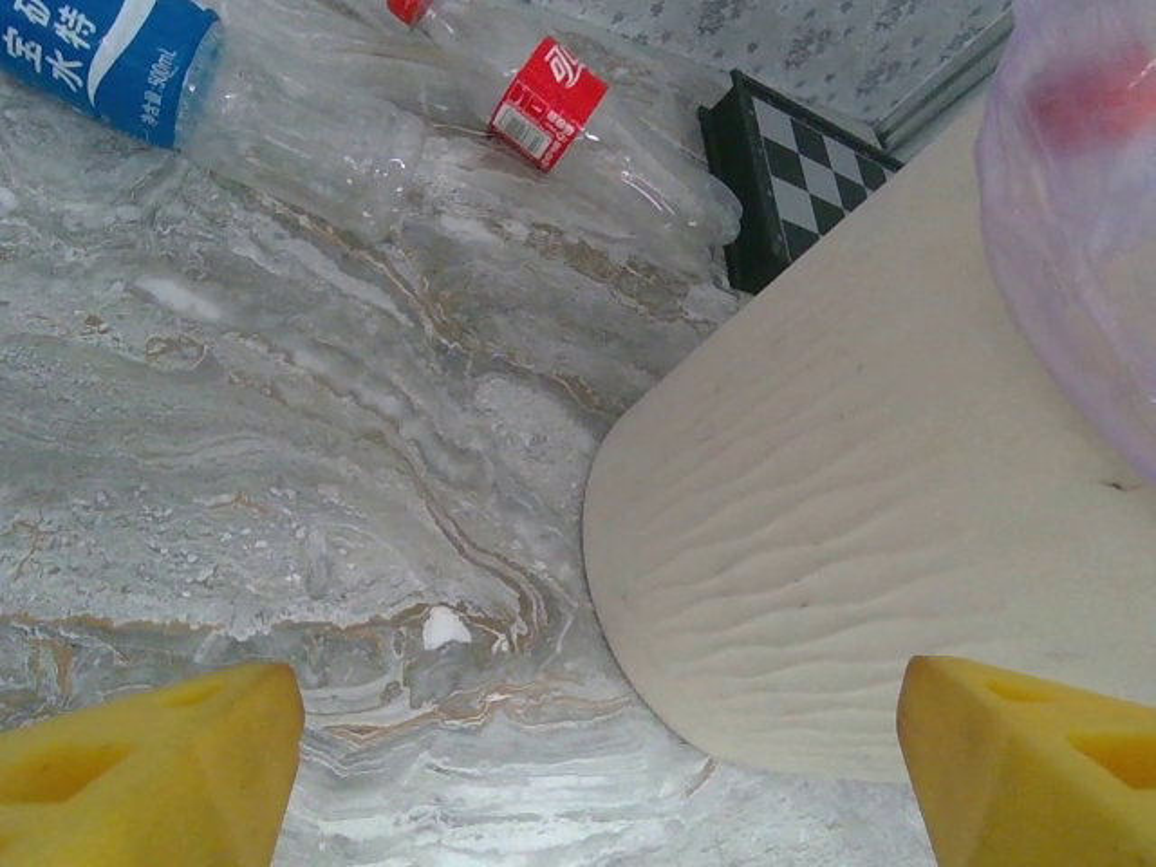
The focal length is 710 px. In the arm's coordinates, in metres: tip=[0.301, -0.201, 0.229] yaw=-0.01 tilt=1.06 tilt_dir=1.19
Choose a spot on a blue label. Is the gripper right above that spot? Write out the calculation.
Blue label: pixel (114, 58)
Going straight down, the gripper lands at: (282, 775)
Gap right in the picture ≈ -0.120 m
Gap up in the picture ≈ 0.242 m
Picture right, in the arm's axes = (cos(yaw), sin(yaw)) = (cos(-0.01), sin(-0.01)) = (1.000, -0.010)
Picture up, in the arm's axes = (-sin(yaw), cos(yaw)) = (0.010, 1.000)
Move = gap right × picture right + gap up × picture up = -0.120 × (1.000, -0.010) + 0.242 × (0.010, 1.000) = (-0.118, 0.243) m
Target = tip + move = (0.301, -0.201) + (-0.118, 0.243) = (0.183, 0.042) m
Length of the move = √((-0.118)² + 0.243²) = 0.270 m
Lined up (within 0.02 m)? 0.270 ≥ 0.02, so no
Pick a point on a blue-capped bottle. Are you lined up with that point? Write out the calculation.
Blue-capped bottle: pixel (154, 67)
Going straight down, the gripper lands at: (282, 775)
Gap right in the picture ≈ -0.107 m
Gap up in the picture ≈ 0.243 m
Picture right, in the arm's axes = (cos(yaw), sin(yaw)) = (cos(-0.01), sin(-0.01)) = (1.000, -0.010)
Picture up, in the arm's axes = (-sin(yaw), cos(yaw)) = (0.010, 1.000)
Move = gap right × picture right + gap up × picture up = -0.107 × (1.000, -0.010) + 0.243 × (0.010, 1.000) = (-0.105, 0.244) m
Target = tip + move = (0.301, -0.201) + (-0.105, 0.244) = (0.196, 0.043) m
Length of the move = √((-0.105)² + 0.244²) = 0.266 m
Lined up (within 0.02 m)? 0.266 ≥ 0.02, so no
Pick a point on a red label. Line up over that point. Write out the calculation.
Red label: pixel (551, 98)
Going straight down, the gripper lands at: (282, 775)
Gap right in the picture ≈ 0.065 m
Gap up in the picture ≈ 0.345 m
Picture right, in the arm's axes = (cos(yaw), sin(yaw)) = (cos(-0.01), sin(-0.01)) = (1.000, -0.010)
Picture up, in the arm's axes = (-sin(yaw), cos(yaw)) = (0.010, 1.000)
Move = gap right × picture right + gap up × picture up = 0.065 × (1.000, -0.010) + 0.345 × (0.010, 1.000) = (0.068, 0.344) m
Target = tip + move = (0.301, -0.201) + (0.068, 0.344) = (0.369, 0.143) m
Length of the move = √(0.068² + 0.344²) = 0.351 m
Lined up before moving (within 0.02 m)? 0.351 ≥ 0.02, so no
